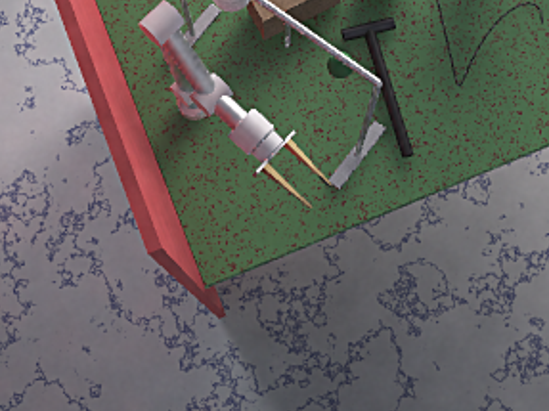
Q1. Which object has the greater depth, the spot at (310, 402) or the spot at (146, 56)?
A1. spot at (310, 402)

Q2. How far does the hammer at (383, 73) lie from the point of view of this shot? Use m. Leave out the unit.
A2. 1.75

Q3. Depth of the spot at (417, 60) from the viewer? Use m. Leave out the unit.
A3. 1.78

Q4. Find the distance between the hammer at (383, 73) and the spot at (146, 56). Use m. Leave out the unit.
A4. 0.50

Q5. How far would I have to move to get from the spot at (293, 37) to the spot at (417, 60) in a straight line? Use m. Leave out the unit.
A5. 0.26

Q6. I'd like the distance from the camera to the spot at (180, 50). Use m. Leave out the unit.
A6. 1.41

